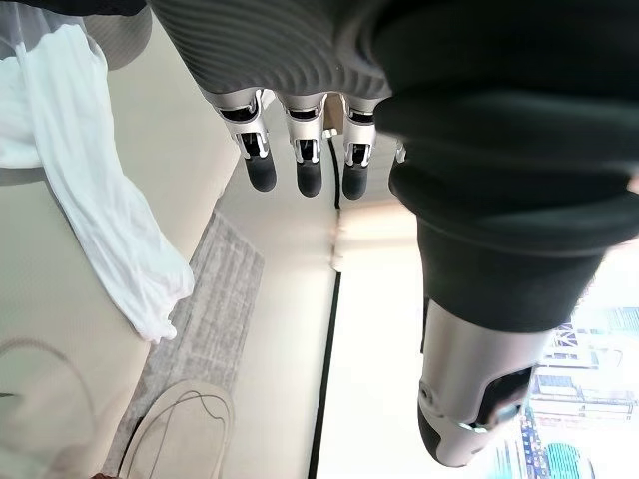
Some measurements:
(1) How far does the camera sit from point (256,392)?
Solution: 1.307m, roughly.
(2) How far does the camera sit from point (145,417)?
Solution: 0.809m, roughly.
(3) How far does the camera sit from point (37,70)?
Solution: 0.228m, roughly.
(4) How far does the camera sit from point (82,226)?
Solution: 0.279m, roughly.
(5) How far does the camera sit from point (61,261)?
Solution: 0.276m, roughly.
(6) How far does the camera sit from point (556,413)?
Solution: 1.592m, roughly.
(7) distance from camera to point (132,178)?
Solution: Roughly 0.323m from the viewpoint.
